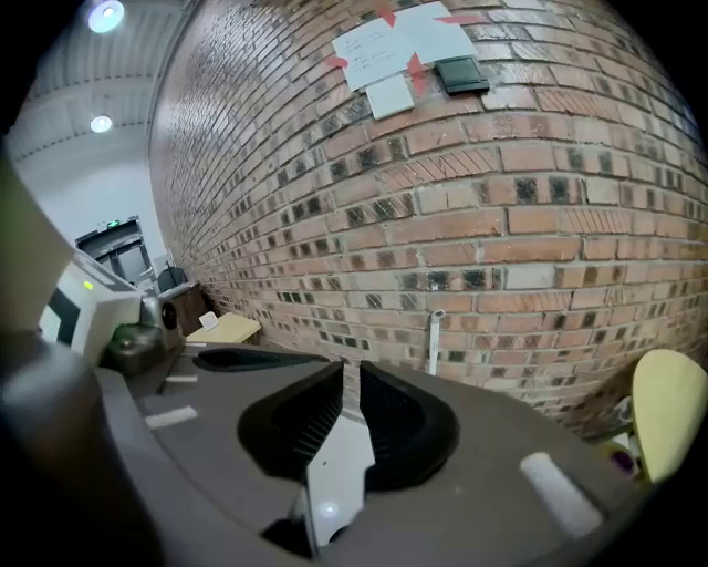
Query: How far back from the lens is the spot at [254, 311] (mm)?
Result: 921 mm
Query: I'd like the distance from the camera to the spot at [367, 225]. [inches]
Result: 15.5 in
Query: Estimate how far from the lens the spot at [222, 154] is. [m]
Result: 0.530 m
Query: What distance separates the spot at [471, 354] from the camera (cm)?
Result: 39.0 cm
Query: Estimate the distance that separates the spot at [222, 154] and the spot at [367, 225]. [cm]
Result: 77.5 cm
